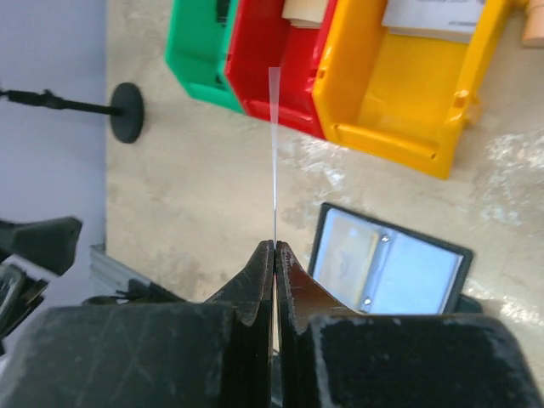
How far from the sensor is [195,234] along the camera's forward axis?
0.543 m

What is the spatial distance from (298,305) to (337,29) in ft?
0.847

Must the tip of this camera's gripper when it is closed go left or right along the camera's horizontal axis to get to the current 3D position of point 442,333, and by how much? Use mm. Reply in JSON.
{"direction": "right", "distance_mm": 17}

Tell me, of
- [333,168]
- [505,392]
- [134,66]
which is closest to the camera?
[505,392]

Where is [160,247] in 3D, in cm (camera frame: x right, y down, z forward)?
(-21.8, 7.1, 61.3)

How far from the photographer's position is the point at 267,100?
1.337ft

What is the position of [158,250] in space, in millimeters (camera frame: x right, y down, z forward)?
(-223, 76, 617)

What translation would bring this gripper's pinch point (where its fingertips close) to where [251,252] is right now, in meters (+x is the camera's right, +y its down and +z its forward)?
(-0.037, 0.043, 0.315)

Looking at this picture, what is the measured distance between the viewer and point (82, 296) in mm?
804

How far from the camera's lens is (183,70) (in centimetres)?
44.1

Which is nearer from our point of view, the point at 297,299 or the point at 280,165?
the point at 297,299

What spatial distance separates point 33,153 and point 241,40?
0.563 meters

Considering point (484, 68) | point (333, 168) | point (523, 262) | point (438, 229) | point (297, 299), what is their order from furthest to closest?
point (333, 168) → point (438, 229) → point (523, 262) → point (484, 68) → point (297, 299)

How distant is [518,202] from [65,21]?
83.1 cm

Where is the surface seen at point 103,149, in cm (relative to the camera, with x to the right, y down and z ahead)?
(-40.7, -13.9, 77.0)

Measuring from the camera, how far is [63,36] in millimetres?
670

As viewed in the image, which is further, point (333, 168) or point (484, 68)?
point (333, 168)

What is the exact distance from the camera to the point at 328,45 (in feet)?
0.904

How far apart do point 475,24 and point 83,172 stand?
2.534 ft

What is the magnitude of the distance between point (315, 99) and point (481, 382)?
0.285m

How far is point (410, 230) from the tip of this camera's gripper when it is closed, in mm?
215

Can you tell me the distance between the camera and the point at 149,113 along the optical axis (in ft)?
1.979

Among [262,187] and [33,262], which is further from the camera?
[262,187]

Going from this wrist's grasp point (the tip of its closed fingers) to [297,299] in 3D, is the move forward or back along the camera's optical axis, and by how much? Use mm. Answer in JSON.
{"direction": "back", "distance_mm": 67}

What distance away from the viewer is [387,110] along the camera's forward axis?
0.326m

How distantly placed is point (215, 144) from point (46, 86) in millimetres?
439

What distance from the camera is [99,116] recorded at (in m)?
0.749
